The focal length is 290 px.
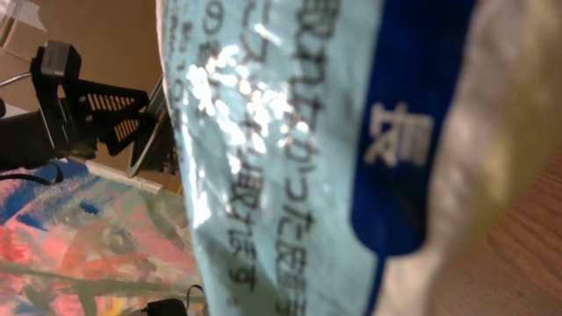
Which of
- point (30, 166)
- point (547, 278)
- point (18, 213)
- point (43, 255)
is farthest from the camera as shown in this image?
point (43, 255)

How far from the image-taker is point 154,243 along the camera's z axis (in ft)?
3.45

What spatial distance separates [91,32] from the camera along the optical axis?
27.91 inches

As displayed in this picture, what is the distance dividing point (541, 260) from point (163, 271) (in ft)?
3.81

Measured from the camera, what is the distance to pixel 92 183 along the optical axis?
2.882ft

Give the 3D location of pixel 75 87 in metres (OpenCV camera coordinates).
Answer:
(-0.230, -0.079, 0.321)

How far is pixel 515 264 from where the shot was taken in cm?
26.8

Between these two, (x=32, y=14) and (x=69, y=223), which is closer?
(x=32, y=14)

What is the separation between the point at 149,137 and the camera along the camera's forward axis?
1.453 feet

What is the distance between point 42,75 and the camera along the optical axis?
0.30 metres

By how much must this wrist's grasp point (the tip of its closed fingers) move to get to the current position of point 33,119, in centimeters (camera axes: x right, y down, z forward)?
(-26.8, -7.5, 21.4)

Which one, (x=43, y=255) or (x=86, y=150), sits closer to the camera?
(x=86, y=150)

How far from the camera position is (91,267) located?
99.9cm

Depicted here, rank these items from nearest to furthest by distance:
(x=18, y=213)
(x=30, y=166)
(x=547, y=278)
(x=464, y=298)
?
(x=547, y=278)
(x=464, y=298)
(x=30, y=166)
(x=18, y=213)

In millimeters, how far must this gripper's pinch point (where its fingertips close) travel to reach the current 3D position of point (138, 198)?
987

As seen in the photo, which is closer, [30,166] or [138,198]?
[30,166]

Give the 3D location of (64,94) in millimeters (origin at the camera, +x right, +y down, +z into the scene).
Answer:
(-232, -68, 306)

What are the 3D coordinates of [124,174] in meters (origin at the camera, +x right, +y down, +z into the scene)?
(-0.491, 0.056, 0.902)

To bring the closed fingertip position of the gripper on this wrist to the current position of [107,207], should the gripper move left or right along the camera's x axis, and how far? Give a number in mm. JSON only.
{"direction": "left", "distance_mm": 562}

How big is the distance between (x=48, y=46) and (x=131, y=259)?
0.93 metres

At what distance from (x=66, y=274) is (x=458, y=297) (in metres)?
1.18

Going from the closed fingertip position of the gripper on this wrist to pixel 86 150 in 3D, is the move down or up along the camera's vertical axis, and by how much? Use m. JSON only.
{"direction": "up", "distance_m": 0.042}

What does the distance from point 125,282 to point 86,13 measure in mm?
923

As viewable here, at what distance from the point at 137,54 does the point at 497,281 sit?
0.86m

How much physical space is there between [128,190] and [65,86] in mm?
702

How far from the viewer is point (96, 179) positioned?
877 mm

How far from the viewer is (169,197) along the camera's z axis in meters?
1.00
